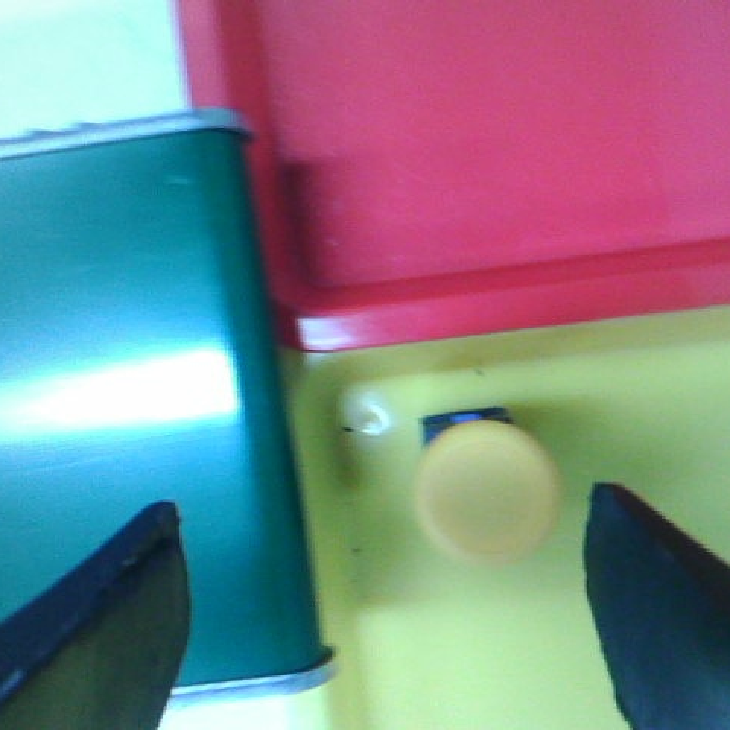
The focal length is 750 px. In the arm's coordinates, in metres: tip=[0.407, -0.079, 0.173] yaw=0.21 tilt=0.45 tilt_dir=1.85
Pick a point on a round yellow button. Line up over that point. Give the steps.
Round yellow button: pixel (487, 490)
Where the gripper would land: (404, 498)
Error right in the image ≈ 0.021 m
Error up in the image ≈ 0.002 m
Image right, in the arm's axes = (cos(yaw), sin(yaw)) = (cos(0.21), sin(0.21)) = (0.978, 0.208)
Image up, in the arm's axes = (-sin(yaw), cos(yaw)) = (-0.208, 0.978)
Move = error right × image right + error up × image up = 0.021 × (0.978, 0.208) + 0.002 × (-0.208, 0.978) = (0.020, 0.006) m
Goal = tip + move = (0.407, -0.079) + (0.020, 0.006) = (0.427, -0.073) m
Distance to move = √(0.020² + 0.006²) = 0.021 m
Lined up before the move (within 0.02 m)? 0.021 ≥ 0.02, so no
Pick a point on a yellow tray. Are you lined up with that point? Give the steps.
Yellow tray: pixel (717, 412)
Where the gripper would land: (404, 498)
Error right in the image ≈ 0.109 m
Error up in the image ≈ 0.020 m
Image right, in the arm's axes = (cos(yaw), sin(yaw)) = (cos(0.21), sin(0.21)) = (0.978, 0.208)
Image up, in the arm's axes = (-sin(yaw), cos(yaw)) = (-0.208, 0.978)
Move = error right × image right + error up × image up = 0.109 × (0.978, 0.208) + 0.020 × (-0.208, 0.978) = (0.102, 0.042) m
Goal = tip + move = (0.407, -0.079) + (0.102, 0.042) = (0.509, -0.037) m
Distance to move = √(0.102² + 0.042²) = 0.110 m
Lined up (within 0.02 m)? 0.110 ≥ 0.02, so no
